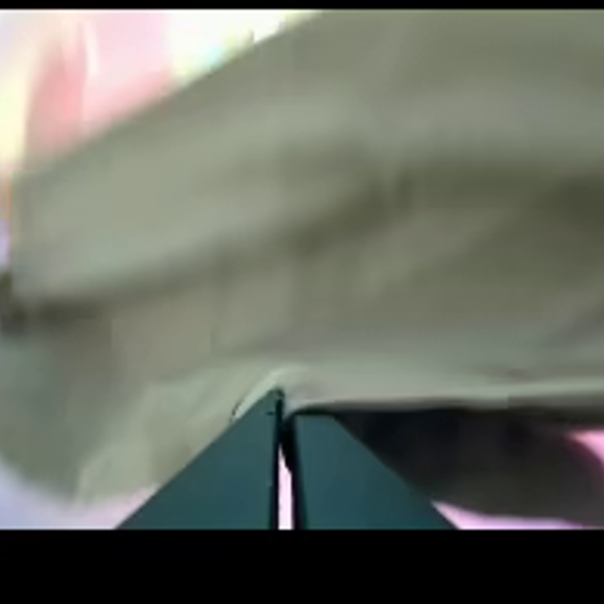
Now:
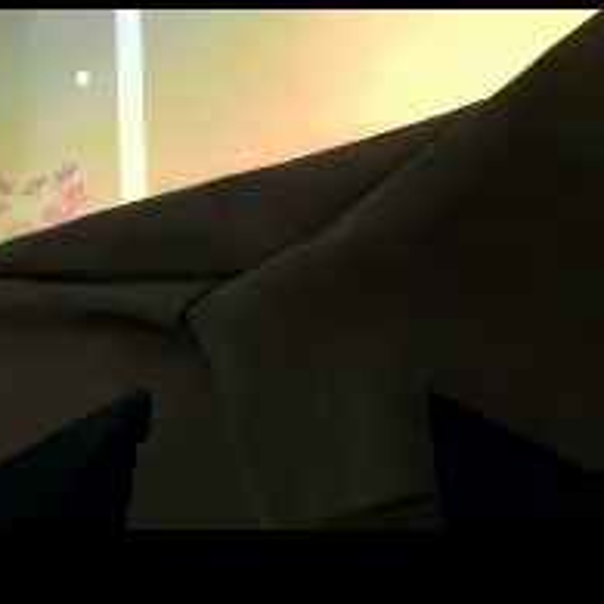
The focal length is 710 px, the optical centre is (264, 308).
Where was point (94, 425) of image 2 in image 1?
on the gripper
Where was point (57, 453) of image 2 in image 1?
on the gripper
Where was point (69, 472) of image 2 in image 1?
on the gripper
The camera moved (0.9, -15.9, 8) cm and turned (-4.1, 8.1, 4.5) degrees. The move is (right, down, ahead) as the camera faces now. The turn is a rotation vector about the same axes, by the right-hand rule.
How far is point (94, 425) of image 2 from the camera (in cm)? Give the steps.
Same point in image 1: it moves with the camera, so can't triangulate
Depth by eye ≈ 14.1 cm
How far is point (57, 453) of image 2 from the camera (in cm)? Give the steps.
Same point in image 1: it moves with the camera, so can't triangulate
Depth by eye ≈ 12.6 cm
